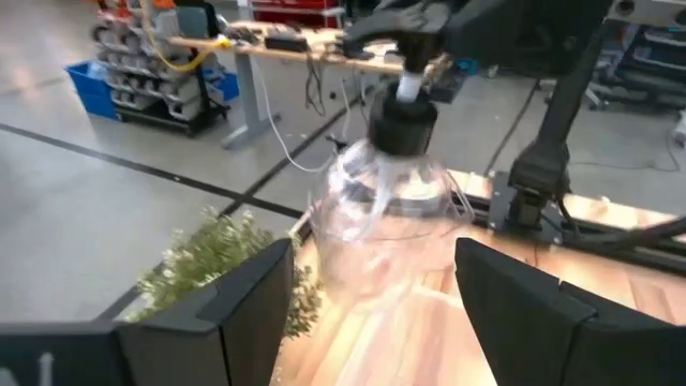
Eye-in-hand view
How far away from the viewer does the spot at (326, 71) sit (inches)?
Somewhere near 144.5 in.

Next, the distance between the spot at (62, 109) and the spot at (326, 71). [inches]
About 102.7 in.

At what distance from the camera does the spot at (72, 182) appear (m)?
The spot at (72, 182) sits about 2.332 m away.

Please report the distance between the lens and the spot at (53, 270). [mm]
Its depth is about 1713 mm.

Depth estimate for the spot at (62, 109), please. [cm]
332.6 cm or so.

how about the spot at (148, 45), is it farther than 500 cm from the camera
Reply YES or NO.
NO

